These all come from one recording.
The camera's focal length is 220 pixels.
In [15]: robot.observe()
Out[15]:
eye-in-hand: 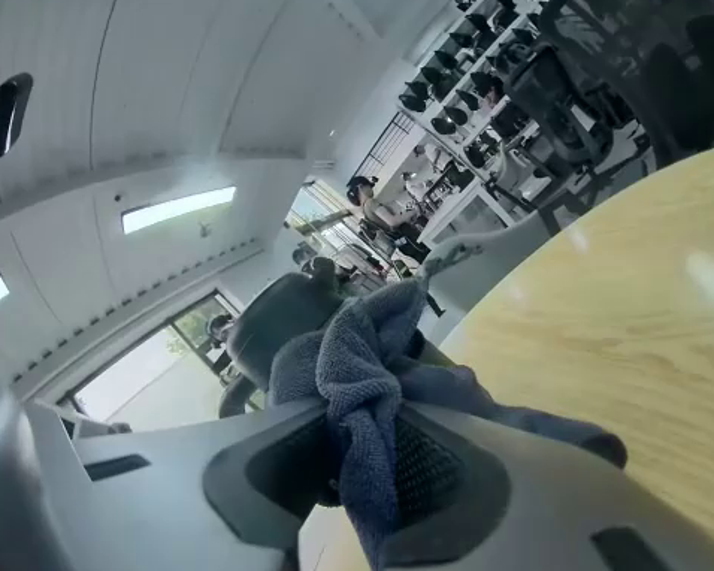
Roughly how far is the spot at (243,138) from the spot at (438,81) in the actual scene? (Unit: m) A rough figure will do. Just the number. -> 2.1
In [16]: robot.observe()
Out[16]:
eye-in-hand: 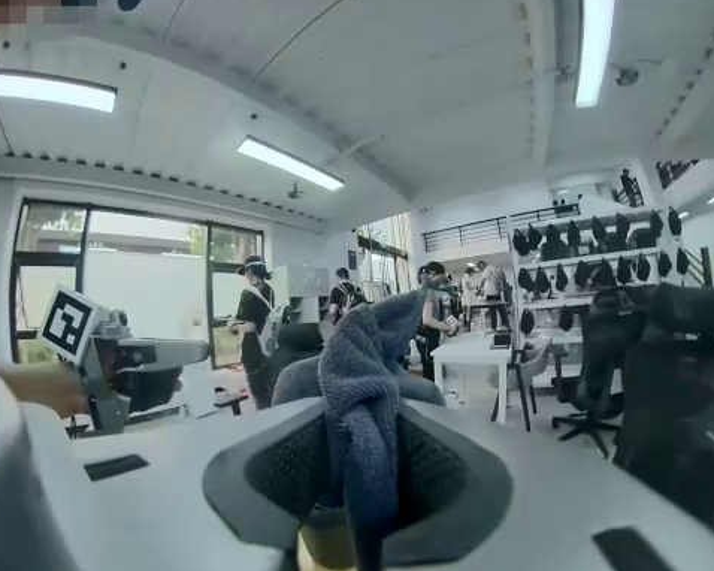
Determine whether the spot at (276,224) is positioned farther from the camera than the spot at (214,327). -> Yes
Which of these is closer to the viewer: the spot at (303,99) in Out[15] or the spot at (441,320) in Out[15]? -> spot at (441,320) in Out[15]
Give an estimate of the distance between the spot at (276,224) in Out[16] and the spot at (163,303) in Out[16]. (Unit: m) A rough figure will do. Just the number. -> 2.1
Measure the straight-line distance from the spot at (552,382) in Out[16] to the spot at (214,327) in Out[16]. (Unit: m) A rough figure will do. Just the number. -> 3.9
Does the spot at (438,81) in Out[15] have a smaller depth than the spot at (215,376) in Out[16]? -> Yes
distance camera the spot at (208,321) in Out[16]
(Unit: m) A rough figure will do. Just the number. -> 2.9
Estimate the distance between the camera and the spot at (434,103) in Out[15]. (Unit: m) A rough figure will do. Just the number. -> 1.8
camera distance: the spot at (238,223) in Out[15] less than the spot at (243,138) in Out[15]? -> No
